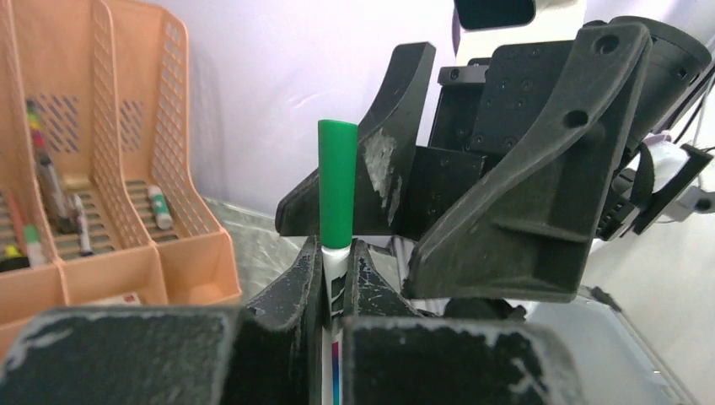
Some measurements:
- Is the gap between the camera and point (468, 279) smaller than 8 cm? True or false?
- False.
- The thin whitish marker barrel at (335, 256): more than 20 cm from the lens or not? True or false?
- False.
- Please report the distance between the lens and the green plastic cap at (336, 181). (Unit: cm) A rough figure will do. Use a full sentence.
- The depth of the green plastic cap at (336, 181) is 11 cm.
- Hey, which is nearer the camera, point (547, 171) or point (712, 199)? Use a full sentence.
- When point (547, 171) and point (712, 199) are compared by distance to the camera, the closer is point (547, 171).
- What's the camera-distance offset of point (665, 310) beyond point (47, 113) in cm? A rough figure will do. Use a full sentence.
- The front-to-back separation from point (47, 113) back to point (665, 310) is 65 cm.
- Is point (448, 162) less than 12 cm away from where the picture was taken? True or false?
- False.
